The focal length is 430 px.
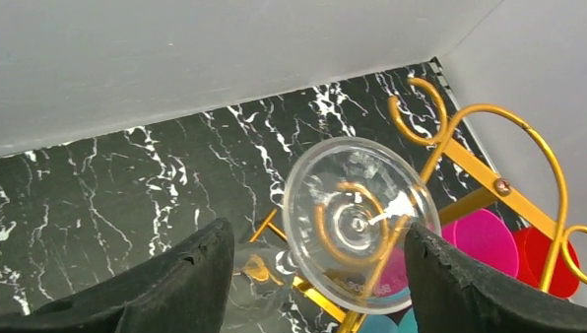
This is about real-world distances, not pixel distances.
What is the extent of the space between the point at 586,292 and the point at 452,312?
0.745 metres

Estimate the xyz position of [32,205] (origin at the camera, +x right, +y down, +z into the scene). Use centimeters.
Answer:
(-25.7, 3.9, 43.4)

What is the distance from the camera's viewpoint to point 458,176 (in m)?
0.668

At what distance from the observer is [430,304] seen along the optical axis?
10.9cm

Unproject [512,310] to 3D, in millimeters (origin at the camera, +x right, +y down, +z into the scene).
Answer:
(36, 24, 67)

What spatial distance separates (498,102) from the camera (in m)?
0.716

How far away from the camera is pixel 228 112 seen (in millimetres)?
561

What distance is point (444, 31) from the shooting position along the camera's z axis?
0.681 meters

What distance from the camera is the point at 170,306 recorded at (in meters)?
0.089

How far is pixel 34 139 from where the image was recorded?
0.453 meters

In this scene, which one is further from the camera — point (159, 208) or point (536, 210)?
point (159, 208)

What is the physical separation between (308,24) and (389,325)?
37.4 cm

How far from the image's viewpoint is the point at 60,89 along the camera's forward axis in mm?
409

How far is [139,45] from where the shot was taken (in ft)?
1.323

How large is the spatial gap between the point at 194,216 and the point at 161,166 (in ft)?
0.229

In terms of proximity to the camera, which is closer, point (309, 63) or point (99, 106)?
point (99, 106)

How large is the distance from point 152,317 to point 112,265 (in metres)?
0.396

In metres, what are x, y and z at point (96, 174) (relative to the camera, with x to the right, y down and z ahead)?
(-0.210, 0.009, 0.468)

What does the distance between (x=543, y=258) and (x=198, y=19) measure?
0.435 metres

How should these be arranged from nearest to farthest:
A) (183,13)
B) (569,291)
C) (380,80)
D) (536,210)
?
1. (536,210)
2. (183,13)
3. (569,291)
4. (380,80)

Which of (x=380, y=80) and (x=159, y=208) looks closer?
(x=159, y=208)

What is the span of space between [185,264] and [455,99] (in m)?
0.742

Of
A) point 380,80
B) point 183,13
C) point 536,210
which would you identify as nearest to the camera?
point 536,210
